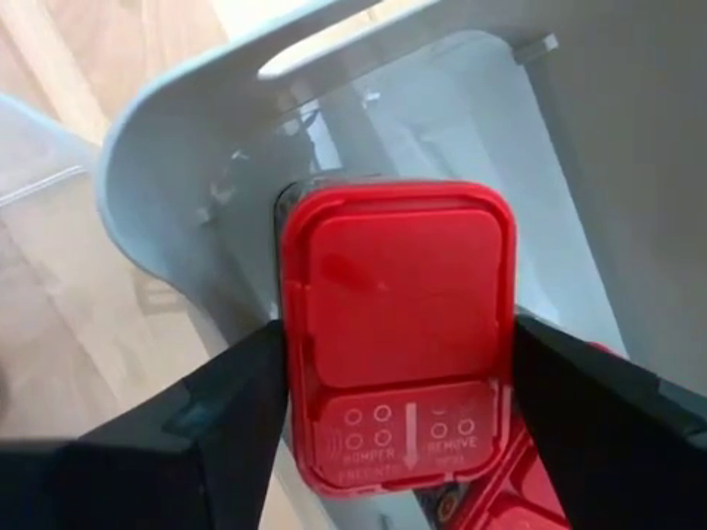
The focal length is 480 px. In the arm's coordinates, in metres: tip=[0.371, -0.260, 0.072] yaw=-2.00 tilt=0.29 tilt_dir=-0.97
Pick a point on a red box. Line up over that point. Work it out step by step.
Red box: pixel (396, 318)
Going straight down, the gripper lands at: (392, 348)
Gap right in the image ≈ -0.004 m
Gap up in the image ≈ 0.011 m
Image right, in the arm's axes = (cos(yaw), sin(yaw)) = (cos(-2.00), sin(-2.00)) = (-0.416, -0.909)
Image up, in the arm's axes = (-sin(yaw), cos(yaw)) = (0.909, -0.416)
Move = gap right × image right + gap up × image up = -0.004 × (-0.416, -0.909) + 0.011 × (0.909, -0.416) = (0.012, -0.001) m
Target = tip + move = (0.371, -0.260) + (0.012, -0.001) = (0.383, -0.261) m
Length of the move = √(0.012² + (-0.001)²) = 0.012 m
Lined up to begin with (within 0.02 m)? 0.012 < 0.02, so yes
